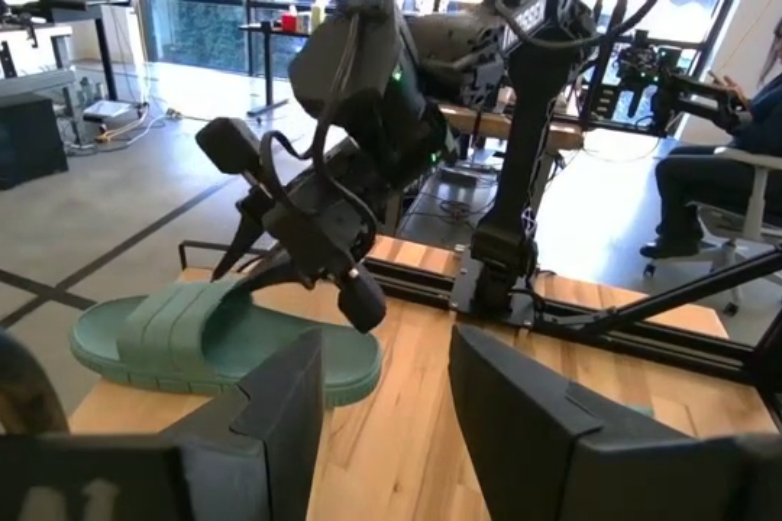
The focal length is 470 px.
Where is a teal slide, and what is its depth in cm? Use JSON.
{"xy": [178, 340], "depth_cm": 36.5}
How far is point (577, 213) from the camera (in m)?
2.951
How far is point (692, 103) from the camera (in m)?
1.803
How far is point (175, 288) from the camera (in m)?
0.409
